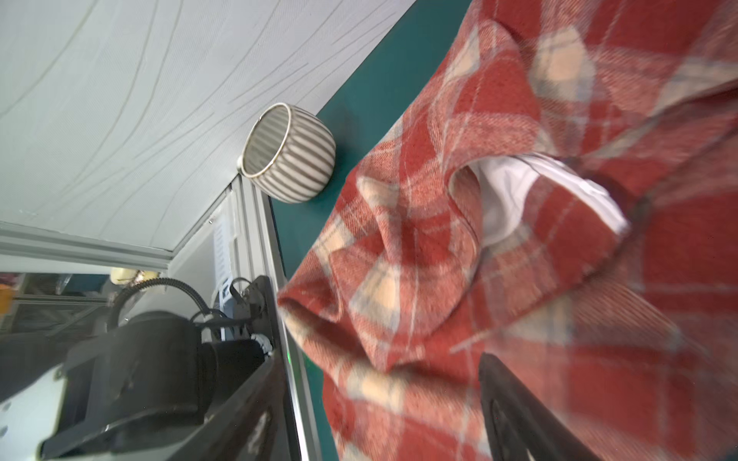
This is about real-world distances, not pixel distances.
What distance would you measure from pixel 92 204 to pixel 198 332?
1.247 feet

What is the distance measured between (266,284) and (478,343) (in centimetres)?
25.7

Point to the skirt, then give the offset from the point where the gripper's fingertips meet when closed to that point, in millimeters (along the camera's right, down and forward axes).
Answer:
(519, 279), offset (89, -21, 61)

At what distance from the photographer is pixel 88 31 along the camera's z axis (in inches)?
10.59

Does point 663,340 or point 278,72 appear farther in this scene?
point 278,72

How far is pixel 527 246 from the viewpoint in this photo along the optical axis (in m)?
0.156

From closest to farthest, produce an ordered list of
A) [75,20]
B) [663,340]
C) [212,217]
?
1. [663,340]
2. [75,20]
3. [212,217]

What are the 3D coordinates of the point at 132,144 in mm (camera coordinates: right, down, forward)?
(-338, -109, 364)

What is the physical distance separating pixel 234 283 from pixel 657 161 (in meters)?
0.412

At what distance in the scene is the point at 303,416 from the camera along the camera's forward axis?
0.820 feet

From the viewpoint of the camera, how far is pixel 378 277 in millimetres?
189

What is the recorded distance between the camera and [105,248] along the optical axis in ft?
1.524

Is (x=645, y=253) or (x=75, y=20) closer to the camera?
(x=645, y=253)

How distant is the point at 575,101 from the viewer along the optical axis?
159 mm

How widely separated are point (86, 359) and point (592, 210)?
322mm

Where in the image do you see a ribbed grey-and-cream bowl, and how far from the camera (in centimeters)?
(291, 159), 27.3 centimeters

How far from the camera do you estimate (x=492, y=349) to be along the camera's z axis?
0.162 meters

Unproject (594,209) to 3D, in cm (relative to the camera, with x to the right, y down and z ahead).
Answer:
(11.5, -0.9, 13.3)

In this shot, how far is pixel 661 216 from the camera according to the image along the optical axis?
132 mm
